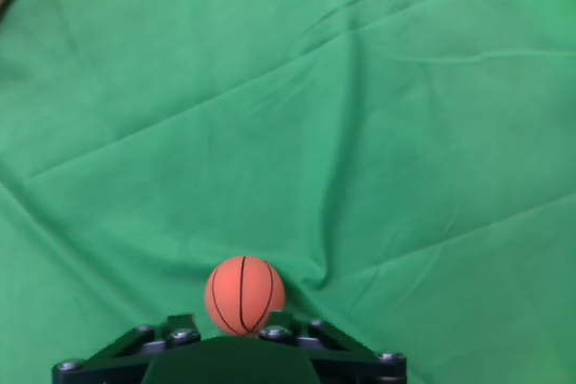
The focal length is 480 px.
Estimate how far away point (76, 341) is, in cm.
41.2
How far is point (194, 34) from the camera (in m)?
0.402
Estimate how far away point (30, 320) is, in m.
0.418
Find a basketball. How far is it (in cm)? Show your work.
Position in the image: (245, 288)
Edges: (214, 323), (271, 267)
Size in the image = √((271 - 214)² + (323 - 267)²) = 80 px
Real size ≈ 5.8 cm
Distance = focal length × real size / size in the image = 480 × 5.8 / 80 = 34.8 cm
